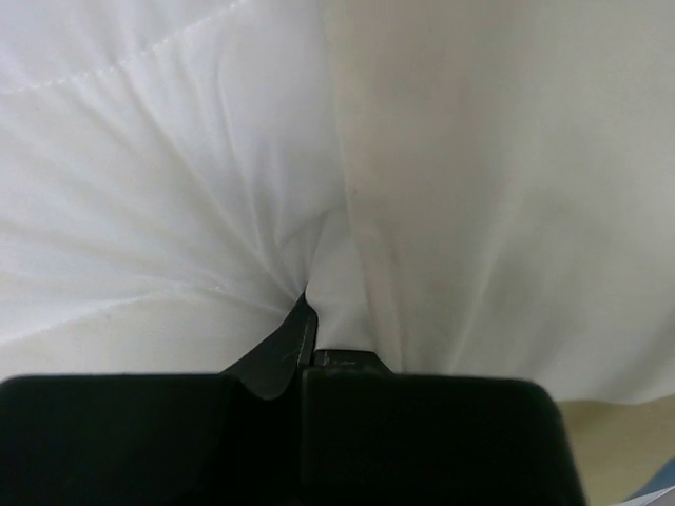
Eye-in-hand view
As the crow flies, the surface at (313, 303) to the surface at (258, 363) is five centimetres.
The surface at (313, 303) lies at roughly thirteen centimetres from the camera.
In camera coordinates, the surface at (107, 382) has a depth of three centimetres.
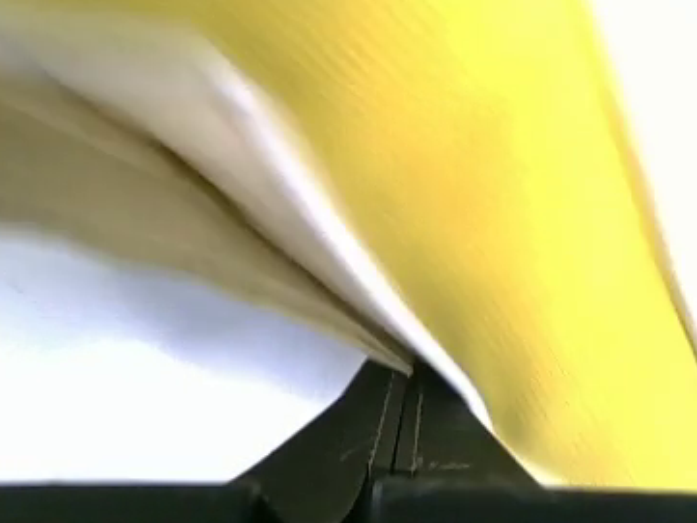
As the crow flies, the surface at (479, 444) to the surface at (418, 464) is one centimetre.
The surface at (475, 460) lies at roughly nine centimetres from the camera.
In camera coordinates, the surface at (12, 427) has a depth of twenty centimetres.
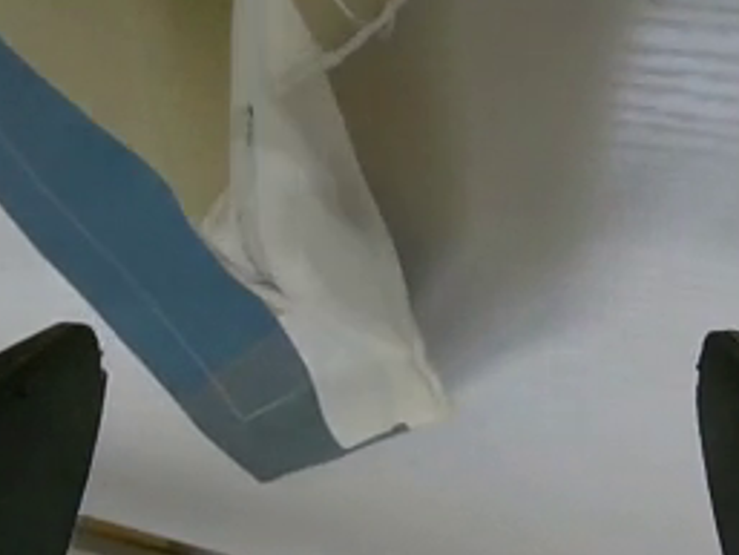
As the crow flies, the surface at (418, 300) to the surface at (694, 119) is eight centimetres.
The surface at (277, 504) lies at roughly thirty-four centimetres from the camera.
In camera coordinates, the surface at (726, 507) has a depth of fourteen centimetres.
